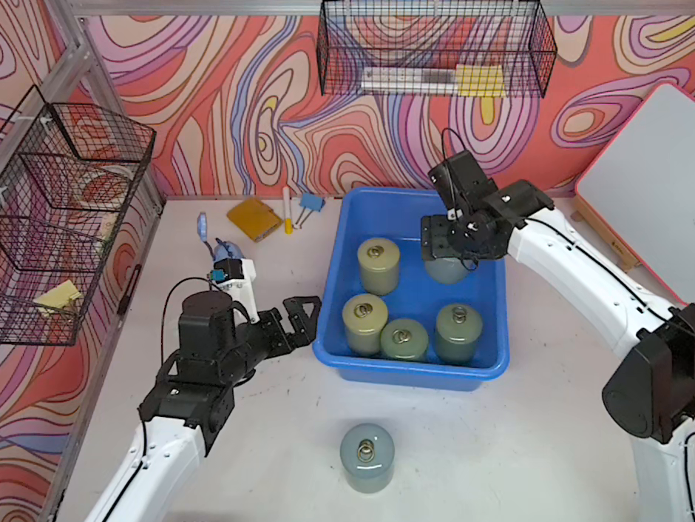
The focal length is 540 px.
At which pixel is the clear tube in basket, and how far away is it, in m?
(429, 79), 0.828 m
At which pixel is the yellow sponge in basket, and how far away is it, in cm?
(64, 292), 72.8 cm
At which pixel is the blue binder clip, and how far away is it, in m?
(309, 203), 1.209 m
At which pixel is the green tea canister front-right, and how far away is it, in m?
(459, 325), 0.914 m
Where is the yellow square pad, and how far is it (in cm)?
(253, 217), 118.0 cm
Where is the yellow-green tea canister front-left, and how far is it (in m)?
(364, 315), 0.918 m
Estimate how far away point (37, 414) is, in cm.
85.7
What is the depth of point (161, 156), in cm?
117.4
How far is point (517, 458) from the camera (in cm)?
86.7
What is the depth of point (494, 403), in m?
0.919
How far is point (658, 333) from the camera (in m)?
0.528
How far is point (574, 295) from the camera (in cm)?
57.7
